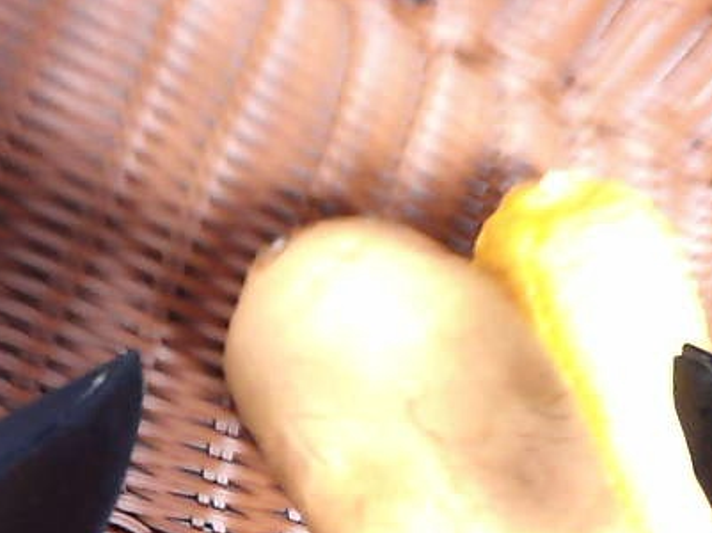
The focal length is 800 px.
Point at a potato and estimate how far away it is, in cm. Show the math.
Location: (407, 409)
Opposite edges: (304, 514), (551, 362)
Size in pixels = sqrt((551 - 304)**2 + (514 - 362)**2) = 290 px
Physical size ~ 5.7 cm
Depth = focal length * physical size / size in pixels = 800 * 5.7 / 290 = 15.7 cm
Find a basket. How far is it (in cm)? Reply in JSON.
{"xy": [126, 57], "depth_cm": 18.7}
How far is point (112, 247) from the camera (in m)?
0.179
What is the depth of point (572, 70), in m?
0.219
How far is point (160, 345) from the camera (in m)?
0.179
